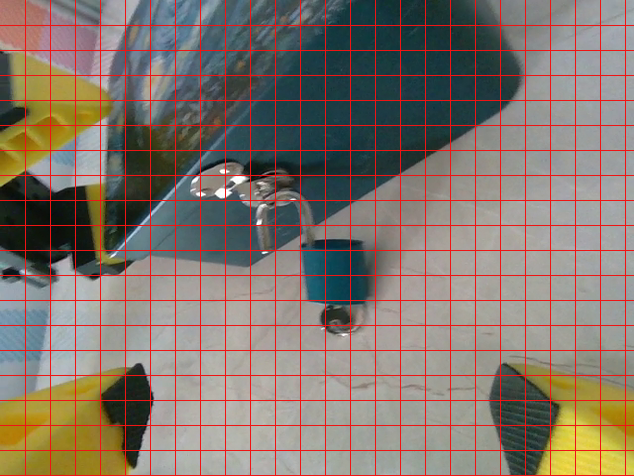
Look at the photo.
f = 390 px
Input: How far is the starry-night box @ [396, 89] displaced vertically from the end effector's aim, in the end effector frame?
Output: Should be 6.2 cm up.
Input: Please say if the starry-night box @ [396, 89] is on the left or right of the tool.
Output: It's right for the starry-night box @ [396, 89].
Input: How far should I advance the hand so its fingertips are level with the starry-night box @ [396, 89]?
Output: Looks like 5.0 cm.
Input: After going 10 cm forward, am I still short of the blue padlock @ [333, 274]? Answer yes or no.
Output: no
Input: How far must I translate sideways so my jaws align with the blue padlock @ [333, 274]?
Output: For the blue padlock @ [333, 274]: 0.6 cm to the right.
